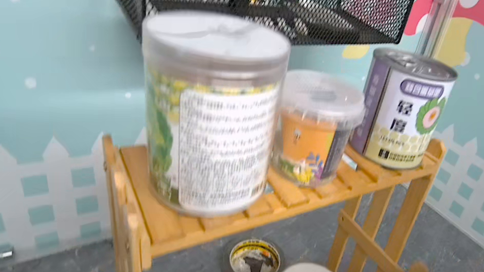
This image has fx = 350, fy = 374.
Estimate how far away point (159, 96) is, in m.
0.186
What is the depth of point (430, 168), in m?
0.338
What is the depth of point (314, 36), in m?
0.435
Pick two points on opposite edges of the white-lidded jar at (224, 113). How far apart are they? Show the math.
Physical size ≈ 7.3 cm
Edge pixels: (146, 113), (275, 113)
Size in pixels = 275 - 146 = 129 px
